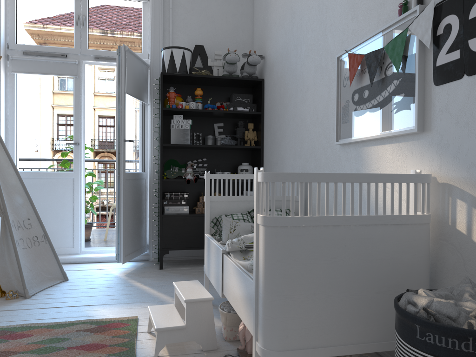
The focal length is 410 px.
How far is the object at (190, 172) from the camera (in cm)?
355.6
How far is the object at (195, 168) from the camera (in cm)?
383.5
